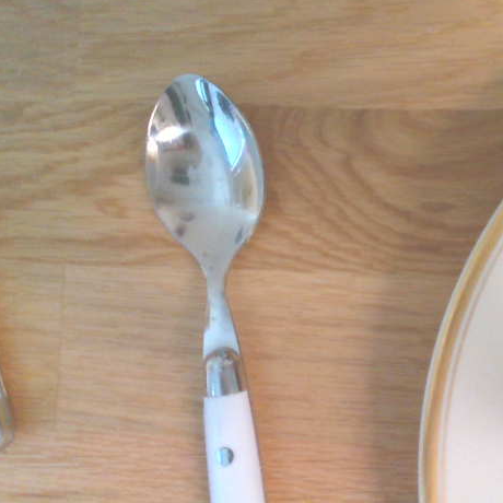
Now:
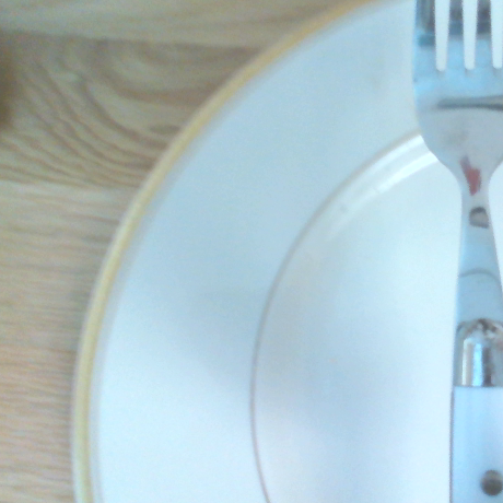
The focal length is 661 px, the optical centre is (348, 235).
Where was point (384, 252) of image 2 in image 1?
out of view
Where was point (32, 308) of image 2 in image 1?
[330, 403]
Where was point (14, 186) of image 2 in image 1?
[294, 278]
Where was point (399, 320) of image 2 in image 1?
out of view
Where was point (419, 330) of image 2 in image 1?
out of view
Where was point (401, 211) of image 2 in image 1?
out of view
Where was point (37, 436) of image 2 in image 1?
out of view
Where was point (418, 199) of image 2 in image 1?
out of view
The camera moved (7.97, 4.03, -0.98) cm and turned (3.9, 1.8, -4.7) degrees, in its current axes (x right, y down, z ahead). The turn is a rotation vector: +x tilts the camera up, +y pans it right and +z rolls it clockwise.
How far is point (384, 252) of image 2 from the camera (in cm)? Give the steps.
Same point in image 1: out of view, so can't triangulate
Depth ≈ 19.9 cm
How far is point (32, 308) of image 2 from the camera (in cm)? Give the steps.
Same point in image 1: (330, 403)
Lens distortion: small
Corrected for the turn = (330, 403) rotated by (-3.9, -1.8, 4.7) degrees = (293, 449)
Disparity in x = 293 - 32 = 261 px
Pixels from centre = 293 - 348 = -55 px
Depth = (focal length · move right - pixels from centre · move ahead) / disparity = (661 · 7.97 - (-55) · (-0.98)) / 261 = (5268.17 - 53.9) / 261 = 5214.27 / 261 = 20.0 cm
